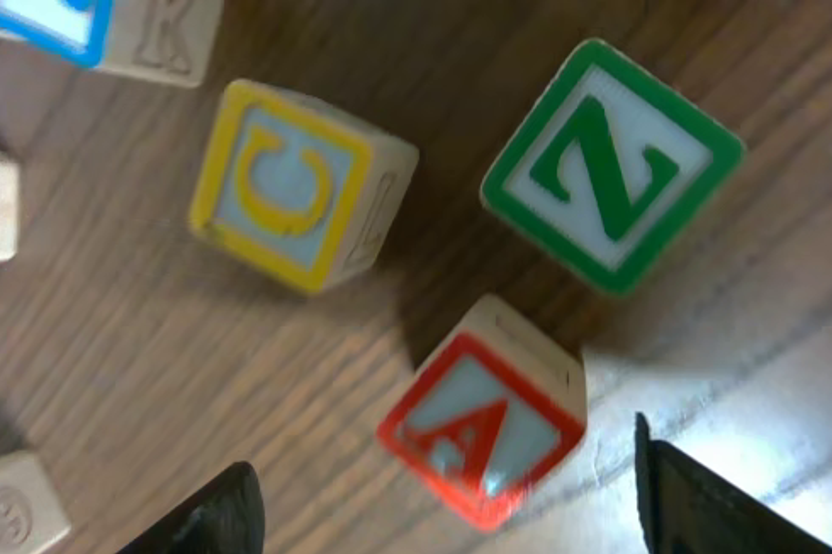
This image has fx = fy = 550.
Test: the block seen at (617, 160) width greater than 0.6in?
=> Yes.
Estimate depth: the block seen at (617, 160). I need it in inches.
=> 3.3in.
